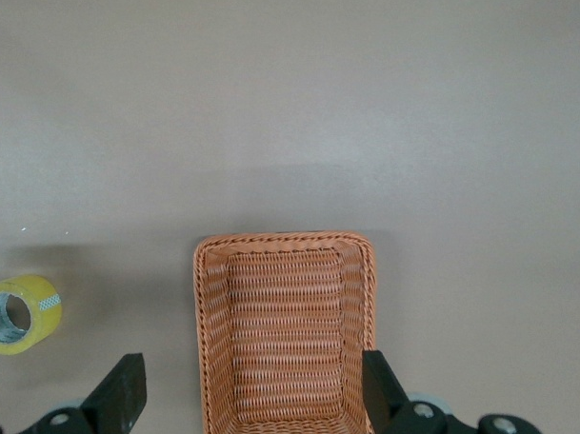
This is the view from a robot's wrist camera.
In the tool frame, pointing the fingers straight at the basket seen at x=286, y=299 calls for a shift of 3cm right and 10cm down.
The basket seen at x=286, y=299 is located 40cm from the end effector's fingertips.
